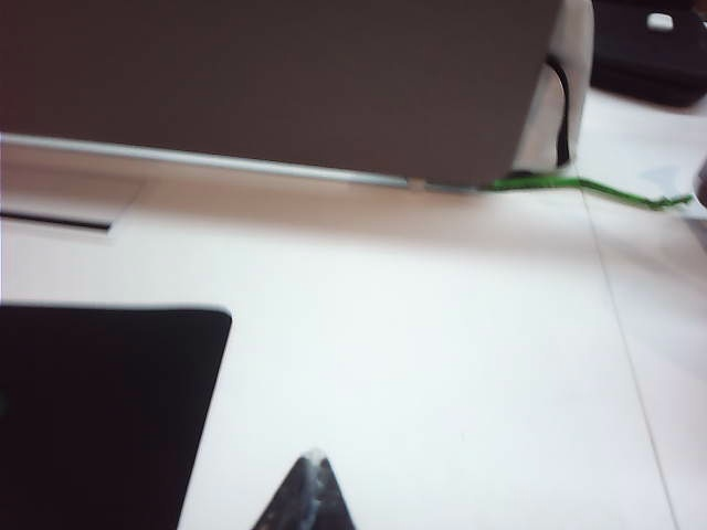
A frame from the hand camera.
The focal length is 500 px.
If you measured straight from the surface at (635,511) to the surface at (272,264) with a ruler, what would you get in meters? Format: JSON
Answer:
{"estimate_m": 0.366}
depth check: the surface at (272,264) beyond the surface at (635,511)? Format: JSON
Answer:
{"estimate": true}
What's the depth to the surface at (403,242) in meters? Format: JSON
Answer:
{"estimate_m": 0.542}
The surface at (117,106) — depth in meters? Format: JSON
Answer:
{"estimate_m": 0.589}
